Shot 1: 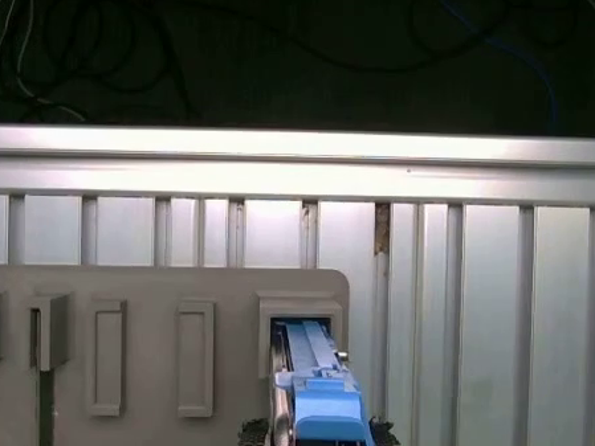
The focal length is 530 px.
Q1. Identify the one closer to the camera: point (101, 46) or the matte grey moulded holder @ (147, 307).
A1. It looks like the matte grey moulded holder @ (147, 307) is nearer.

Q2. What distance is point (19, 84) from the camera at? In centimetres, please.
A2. I'd estimate 110.5 cm.

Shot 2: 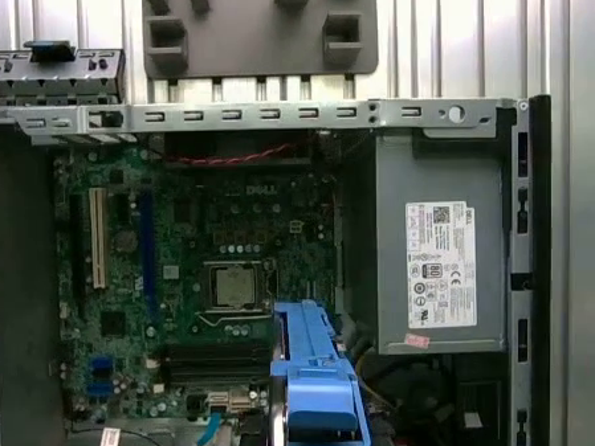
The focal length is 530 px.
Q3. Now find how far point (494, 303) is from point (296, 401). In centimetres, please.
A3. My estimate is 22.7 cm.

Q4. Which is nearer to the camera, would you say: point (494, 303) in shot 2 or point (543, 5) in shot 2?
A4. Point (494, 303) in shot 2 sits closer.

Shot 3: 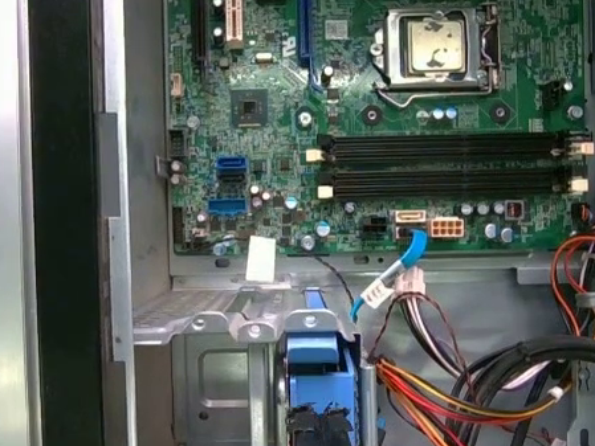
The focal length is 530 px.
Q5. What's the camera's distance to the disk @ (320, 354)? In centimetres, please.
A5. Looks like 16.5 cm.

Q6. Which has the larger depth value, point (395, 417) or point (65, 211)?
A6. Looks like point (395, 417).

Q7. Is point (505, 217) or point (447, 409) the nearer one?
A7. Should be point (447, 409).

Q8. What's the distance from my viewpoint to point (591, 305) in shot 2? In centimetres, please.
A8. Approximately 49.3 cm.

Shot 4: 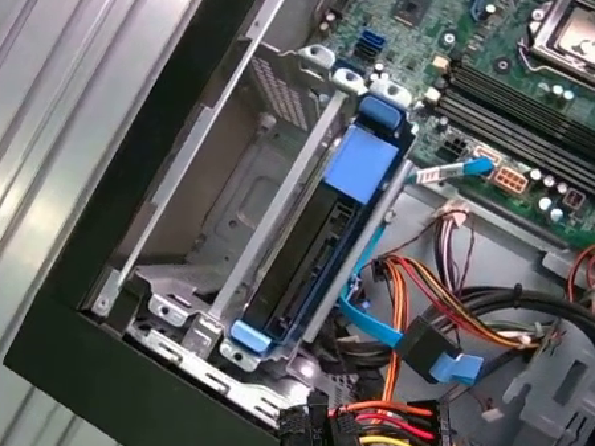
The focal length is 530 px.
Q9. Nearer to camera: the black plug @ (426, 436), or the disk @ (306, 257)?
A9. The black plug is nearer the lens.

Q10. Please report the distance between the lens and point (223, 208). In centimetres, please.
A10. Approximately 37.6 cm.

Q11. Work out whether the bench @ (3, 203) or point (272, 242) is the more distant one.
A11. The bench @ (3, 203) lies farther out.

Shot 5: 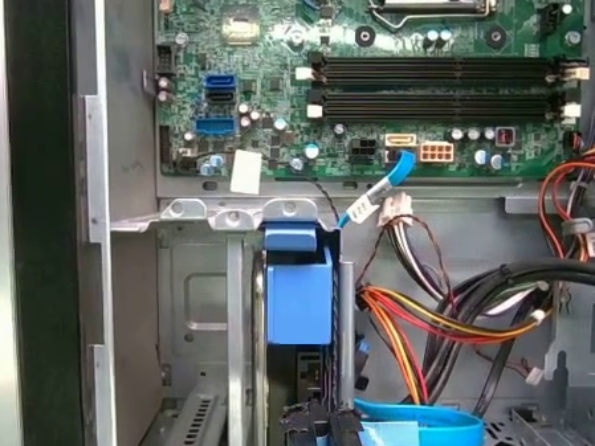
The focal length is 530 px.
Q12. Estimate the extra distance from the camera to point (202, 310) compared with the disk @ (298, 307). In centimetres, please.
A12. Just about 15.4 cm.

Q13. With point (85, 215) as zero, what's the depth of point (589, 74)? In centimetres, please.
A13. I'd say 16.0 cm.

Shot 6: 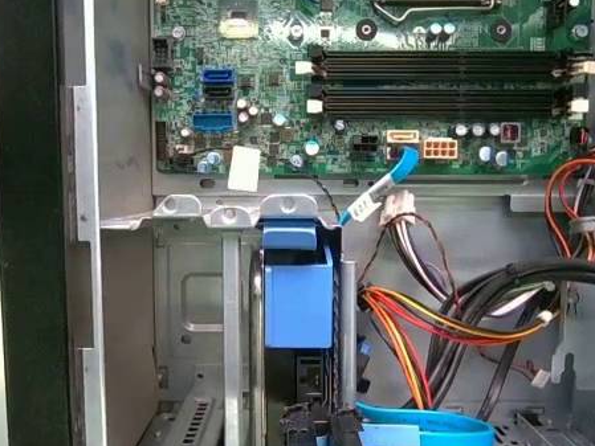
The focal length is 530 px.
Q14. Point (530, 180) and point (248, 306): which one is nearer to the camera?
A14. The nearer one is point (248, 306).

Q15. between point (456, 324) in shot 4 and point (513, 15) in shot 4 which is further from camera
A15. Point (513, 15) in shot 4 is further.

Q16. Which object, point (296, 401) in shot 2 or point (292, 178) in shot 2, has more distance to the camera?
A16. Point (292, 178) in shot 2, it's more distant.

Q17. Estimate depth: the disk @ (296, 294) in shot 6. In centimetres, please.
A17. About 16.3 cm.

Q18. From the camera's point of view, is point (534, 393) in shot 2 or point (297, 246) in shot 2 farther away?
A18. Point (297, 246) in shot 2.

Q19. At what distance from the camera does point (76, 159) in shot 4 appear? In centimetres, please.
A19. Close to 39.4 cm.

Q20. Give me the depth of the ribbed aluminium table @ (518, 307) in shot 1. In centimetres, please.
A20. I'd say 29.0 cm.

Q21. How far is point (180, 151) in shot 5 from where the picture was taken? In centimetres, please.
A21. 29.9 cm from the camera.

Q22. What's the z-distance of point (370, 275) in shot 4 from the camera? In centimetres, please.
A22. That's 35.7 cm.

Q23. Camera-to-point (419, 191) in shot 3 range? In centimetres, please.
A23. Around 30.6 cm.

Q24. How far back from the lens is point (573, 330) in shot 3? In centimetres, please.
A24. 29.7 cm from the camera.

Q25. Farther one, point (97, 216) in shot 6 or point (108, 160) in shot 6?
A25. Point (108, 160) in shot 6 is further.

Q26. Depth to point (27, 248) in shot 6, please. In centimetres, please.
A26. It's 14.5 cm away.

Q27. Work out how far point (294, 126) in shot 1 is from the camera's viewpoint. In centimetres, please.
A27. Close to 111.1 cm.

